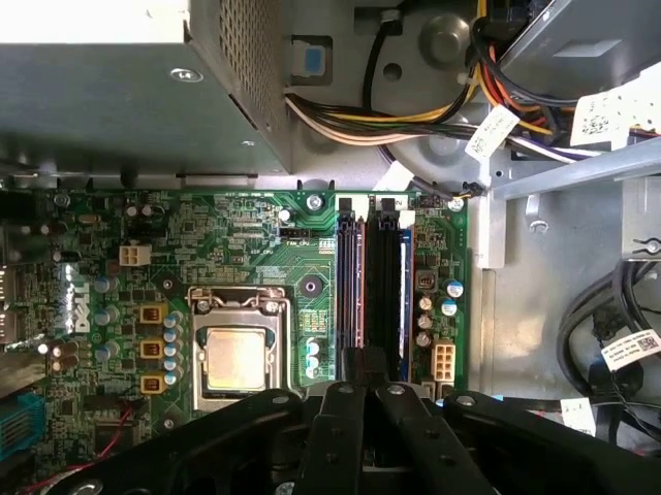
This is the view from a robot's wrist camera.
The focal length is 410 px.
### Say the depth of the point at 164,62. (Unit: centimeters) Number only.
7.6

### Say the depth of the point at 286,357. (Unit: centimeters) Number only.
21.0

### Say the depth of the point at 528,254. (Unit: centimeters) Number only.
22.6

